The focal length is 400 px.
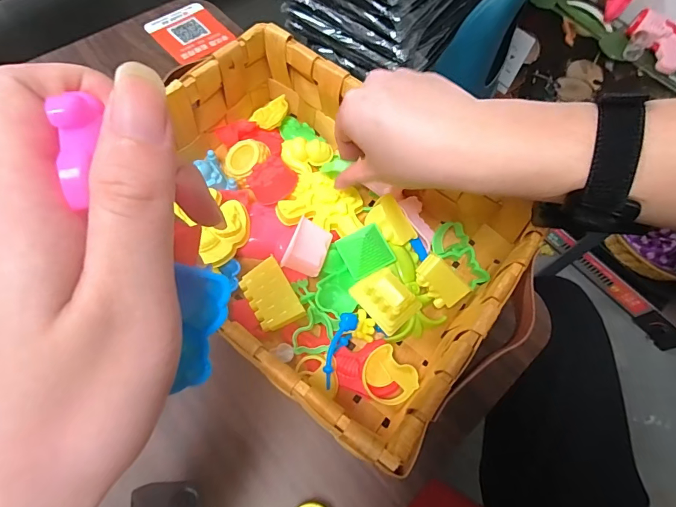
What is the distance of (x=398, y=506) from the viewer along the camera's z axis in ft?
1.00

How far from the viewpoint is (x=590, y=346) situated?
1.619ft

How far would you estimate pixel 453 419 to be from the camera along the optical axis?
0.33m

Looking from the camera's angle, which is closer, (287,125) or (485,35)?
(287,125)

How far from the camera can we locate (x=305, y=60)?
0.37m

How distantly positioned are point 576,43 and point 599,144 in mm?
1066

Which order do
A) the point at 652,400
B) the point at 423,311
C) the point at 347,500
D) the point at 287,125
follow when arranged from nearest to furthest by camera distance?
the point at 347,500
the point at 423,311
the point at 287,125
the point at 652,400

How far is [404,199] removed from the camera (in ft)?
1.30

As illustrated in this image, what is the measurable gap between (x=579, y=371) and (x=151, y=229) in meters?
0.55

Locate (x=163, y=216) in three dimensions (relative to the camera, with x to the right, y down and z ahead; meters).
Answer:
(-0.048, -0.010, 0.111)

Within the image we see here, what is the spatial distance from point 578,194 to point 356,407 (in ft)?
0.73

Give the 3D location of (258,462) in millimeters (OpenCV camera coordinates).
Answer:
(-61, 162, 313)

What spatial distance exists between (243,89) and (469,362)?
1.088 ft

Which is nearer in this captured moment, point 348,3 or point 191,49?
point 191,49

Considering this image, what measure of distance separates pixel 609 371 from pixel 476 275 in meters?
0.24

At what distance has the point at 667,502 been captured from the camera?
88.6 cm

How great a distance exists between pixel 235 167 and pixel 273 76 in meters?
0.11

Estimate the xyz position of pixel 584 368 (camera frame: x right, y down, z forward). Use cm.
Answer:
(30.4, 14.2, 49.9)

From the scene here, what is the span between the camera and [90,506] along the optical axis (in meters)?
0.11

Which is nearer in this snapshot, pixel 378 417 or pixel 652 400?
pixel 378 417

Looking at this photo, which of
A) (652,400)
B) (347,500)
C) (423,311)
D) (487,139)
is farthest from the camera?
(652,400)

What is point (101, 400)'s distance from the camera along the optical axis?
0.10 meters

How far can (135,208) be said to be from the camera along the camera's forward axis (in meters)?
0.10
